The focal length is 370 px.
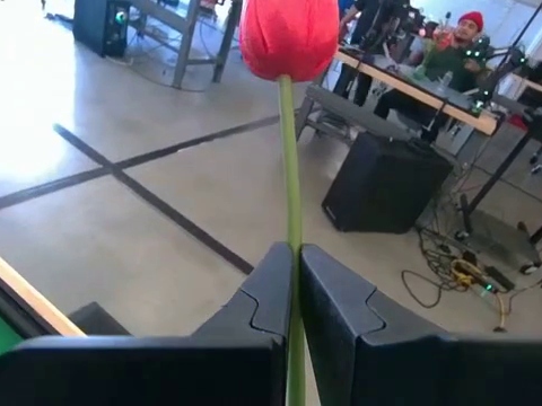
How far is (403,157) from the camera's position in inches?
80.64

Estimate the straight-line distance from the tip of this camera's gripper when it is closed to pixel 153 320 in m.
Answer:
1.355

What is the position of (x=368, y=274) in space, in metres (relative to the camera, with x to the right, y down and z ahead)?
(0.537, 0.394, 2.024)

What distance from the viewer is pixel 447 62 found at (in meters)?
2.545

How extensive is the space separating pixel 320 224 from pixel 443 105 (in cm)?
106.9

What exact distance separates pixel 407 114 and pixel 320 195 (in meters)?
0.974

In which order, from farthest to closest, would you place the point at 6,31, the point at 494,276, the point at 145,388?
the point at 6,31, the point at 494,276, the point at 145,388

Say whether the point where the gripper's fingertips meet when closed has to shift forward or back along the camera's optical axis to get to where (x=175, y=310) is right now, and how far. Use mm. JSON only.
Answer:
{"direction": "forward", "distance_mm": 1283}

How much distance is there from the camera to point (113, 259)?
1.478 meters

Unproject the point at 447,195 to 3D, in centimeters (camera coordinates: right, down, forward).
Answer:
(143.7, -6.1, 297.9)

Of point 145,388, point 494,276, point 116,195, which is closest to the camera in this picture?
point 145,388

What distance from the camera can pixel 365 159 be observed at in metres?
2.074

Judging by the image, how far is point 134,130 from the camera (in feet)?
7.657

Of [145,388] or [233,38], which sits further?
[233,38]

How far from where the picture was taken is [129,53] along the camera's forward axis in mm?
3344

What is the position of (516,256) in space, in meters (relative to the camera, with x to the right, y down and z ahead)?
(1.806, 0.394, 2.689)

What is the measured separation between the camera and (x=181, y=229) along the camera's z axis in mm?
1752

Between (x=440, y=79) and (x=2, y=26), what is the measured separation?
11.348 ft

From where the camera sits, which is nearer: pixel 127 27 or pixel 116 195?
pixel 116 195

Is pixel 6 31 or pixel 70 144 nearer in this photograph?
pixel 70 144

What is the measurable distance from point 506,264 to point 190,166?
2304mm

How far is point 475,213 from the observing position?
290.0cm

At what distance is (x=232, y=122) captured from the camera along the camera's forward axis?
2.922 metres

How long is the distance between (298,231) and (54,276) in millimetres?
1479

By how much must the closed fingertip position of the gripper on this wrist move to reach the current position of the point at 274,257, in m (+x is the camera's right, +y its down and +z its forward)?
(-0.008, -0.004, -0.017)

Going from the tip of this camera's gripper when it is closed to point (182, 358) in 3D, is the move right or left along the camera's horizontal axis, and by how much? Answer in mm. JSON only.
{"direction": "left", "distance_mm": 18}

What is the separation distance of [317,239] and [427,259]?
782 mm
